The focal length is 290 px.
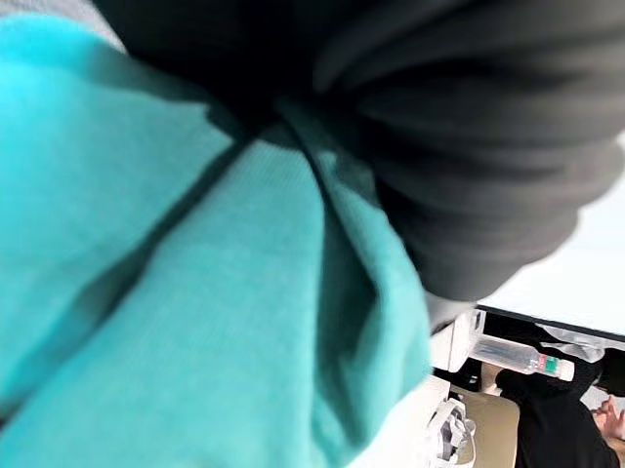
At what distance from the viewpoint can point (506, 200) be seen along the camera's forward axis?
0.07 metres

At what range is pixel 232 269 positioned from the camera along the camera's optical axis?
0.227 feet

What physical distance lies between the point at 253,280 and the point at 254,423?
0.109 ft

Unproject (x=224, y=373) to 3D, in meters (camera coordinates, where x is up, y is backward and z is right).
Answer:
(-0.030, -0.067, -0.022)

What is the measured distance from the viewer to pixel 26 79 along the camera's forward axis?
6.2cm

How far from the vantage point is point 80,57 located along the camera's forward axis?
0.07 meters

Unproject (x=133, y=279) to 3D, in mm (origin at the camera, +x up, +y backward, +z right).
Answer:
(-8, -68, -43)

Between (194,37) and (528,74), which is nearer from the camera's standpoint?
(528,74)

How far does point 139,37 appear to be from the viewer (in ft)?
0.25

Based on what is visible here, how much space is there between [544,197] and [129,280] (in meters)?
0.10

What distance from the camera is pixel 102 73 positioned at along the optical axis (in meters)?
0.07

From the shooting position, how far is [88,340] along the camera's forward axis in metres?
0.06

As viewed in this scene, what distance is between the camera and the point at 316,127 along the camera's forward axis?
7.1 cm

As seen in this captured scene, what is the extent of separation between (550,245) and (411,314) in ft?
0.14

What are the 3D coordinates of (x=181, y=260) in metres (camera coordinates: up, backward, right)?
(-0.004, -0.066, -0.031)

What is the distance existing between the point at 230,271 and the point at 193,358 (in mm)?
20

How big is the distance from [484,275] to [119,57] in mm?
108

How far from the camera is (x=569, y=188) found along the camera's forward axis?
0.07m

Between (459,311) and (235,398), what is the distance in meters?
0.07
